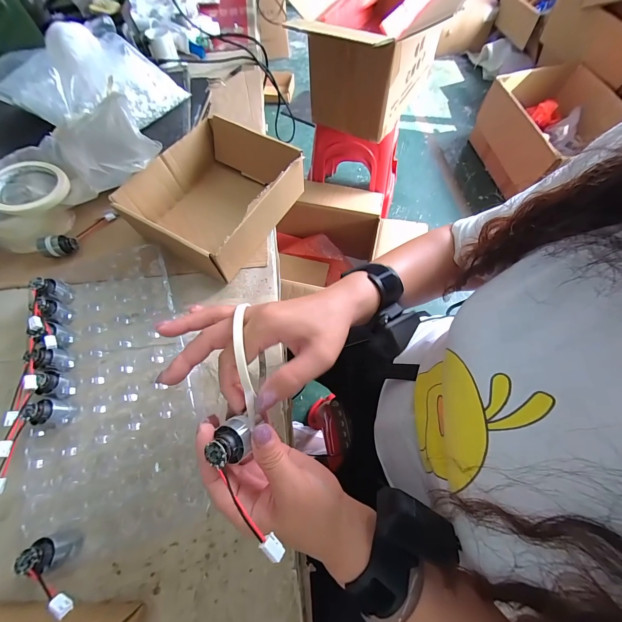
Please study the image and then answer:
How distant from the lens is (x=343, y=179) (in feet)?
4.789

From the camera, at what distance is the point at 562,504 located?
154 mm

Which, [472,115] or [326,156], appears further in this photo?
[472,115]

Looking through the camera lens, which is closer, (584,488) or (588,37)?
(584,488)

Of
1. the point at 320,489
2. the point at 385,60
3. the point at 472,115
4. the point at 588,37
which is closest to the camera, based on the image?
the point at 320,489

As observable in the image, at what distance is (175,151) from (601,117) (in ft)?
5.556

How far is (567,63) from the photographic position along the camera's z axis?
1.226m

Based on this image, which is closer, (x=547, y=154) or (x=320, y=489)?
(x=320, y=489)

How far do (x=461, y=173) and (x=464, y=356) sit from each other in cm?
155.4

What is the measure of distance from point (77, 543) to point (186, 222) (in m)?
0.403

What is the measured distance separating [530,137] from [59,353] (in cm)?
181.6

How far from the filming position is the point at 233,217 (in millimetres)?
442

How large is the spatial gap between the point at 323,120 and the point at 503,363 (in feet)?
2.871

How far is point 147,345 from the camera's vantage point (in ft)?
1.181

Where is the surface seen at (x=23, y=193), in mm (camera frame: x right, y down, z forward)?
(-386, -157, 380)

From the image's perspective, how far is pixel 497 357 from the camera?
213mm

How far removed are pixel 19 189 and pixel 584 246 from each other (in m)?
0.604

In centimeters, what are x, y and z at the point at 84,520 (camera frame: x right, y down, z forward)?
(-22.1, 20.4, 27.6)

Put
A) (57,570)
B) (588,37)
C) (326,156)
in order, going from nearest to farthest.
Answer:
(57,570), (326,156), (588,37)

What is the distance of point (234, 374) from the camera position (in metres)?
0.210

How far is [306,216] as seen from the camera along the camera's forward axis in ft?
3.295

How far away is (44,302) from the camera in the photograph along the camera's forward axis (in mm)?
350

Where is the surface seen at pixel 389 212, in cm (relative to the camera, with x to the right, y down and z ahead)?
(37.5, -47.1, 135.9)
